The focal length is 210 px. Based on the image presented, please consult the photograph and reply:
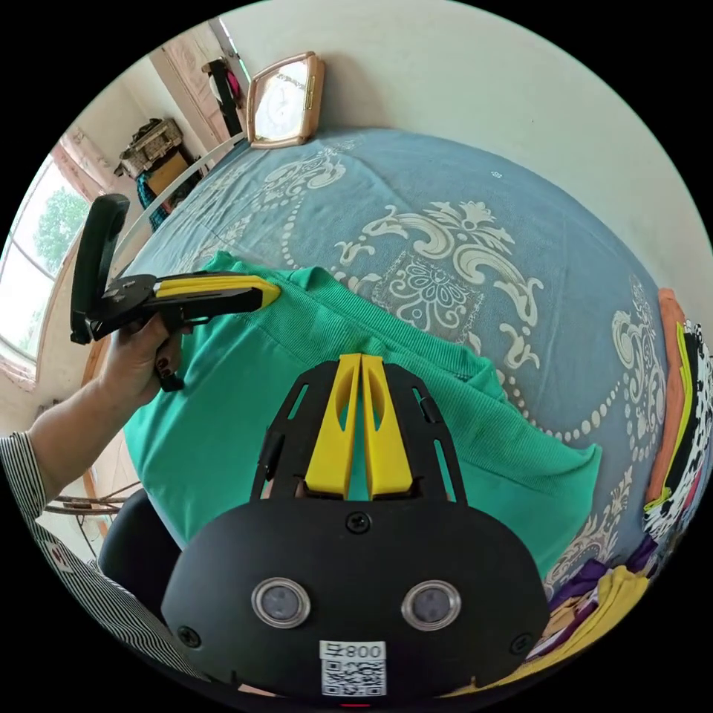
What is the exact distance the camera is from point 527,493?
0.138 metres

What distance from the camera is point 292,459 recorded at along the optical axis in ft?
0.212

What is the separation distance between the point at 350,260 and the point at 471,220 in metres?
0.200

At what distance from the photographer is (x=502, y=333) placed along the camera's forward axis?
20.2cm

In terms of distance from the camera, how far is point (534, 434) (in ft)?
0.475

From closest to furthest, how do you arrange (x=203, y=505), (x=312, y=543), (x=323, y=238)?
(x=312, y=543) → (x=203, y=505) → (x=323, y=238)

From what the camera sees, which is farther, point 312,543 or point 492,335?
point 492,335

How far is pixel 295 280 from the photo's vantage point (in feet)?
0.801

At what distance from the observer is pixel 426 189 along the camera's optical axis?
0.914 ft

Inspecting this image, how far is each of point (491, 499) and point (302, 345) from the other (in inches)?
9.72

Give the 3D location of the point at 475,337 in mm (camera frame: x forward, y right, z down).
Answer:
(207, 128, -28)

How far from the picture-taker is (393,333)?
8.65 inches

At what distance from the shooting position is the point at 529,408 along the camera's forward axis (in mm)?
175

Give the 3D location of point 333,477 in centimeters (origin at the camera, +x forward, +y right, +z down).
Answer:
(6.0, -0.8, 3.6)

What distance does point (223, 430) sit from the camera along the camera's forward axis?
21.8cm

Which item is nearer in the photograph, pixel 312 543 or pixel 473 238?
pixel 312 543

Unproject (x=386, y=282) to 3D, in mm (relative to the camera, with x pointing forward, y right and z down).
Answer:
(243, 34, -98)

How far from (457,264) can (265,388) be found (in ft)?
0.910

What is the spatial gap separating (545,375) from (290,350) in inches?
11.51

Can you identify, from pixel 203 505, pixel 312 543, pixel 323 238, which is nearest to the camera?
pixel 312 543

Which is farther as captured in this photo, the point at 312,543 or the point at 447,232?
the point at 447,232

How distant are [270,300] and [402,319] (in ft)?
0.510

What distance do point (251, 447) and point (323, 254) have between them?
0.883 feet
